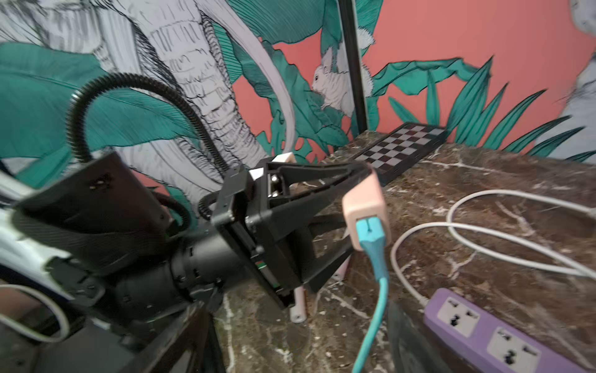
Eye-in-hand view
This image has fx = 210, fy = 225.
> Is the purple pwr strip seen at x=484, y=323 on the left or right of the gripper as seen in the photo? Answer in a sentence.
The purple pwr strip seen at x=484, y=323 is positioned to the gripper's right.
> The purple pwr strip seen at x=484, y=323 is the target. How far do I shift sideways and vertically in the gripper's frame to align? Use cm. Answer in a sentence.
To line the gripper up with the purple pwr strip seen at x=484, y=323 in its own frame, it should move 21.8 centimeters to the right and 14.7 centimeters down.
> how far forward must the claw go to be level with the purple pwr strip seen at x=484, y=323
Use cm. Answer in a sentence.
Along where the gripper points, the separation between its tips and the purple pwr strip seen at x=484, y=323 is 9.2 centimeters.
